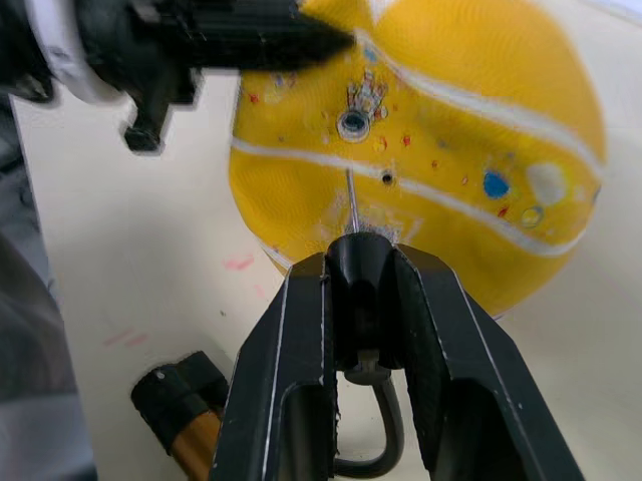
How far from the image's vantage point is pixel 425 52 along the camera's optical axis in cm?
13.9

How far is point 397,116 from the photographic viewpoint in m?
0.175

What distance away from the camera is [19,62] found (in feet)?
0.498

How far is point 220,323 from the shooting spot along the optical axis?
0.256m

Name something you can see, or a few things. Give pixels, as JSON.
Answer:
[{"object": "needle", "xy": [352, 199]}]

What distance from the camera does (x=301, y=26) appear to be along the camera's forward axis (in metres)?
0.159

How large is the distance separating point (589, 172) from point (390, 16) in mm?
89

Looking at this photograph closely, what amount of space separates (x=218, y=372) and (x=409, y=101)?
180 millimetres

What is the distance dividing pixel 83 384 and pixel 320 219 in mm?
191

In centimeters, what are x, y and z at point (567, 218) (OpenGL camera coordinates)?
(8.8, 0.6, -13.8)

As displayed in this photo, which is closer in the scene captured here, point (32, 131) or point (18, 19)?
point (18, 19)

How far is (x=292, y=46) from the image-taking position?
164 millimetres

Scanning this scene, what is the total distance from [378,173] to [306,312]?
0.130m

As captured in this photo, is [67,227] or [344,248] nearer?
[344,248]

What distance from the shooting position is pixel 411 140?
17.4 cm

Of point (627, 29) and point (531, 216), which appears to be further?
point (627, 29)

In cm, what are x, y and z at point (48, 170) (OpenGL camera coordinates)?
(-25.3, 6.2, -36.1)

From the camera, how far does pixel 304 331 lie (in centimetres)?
6.6
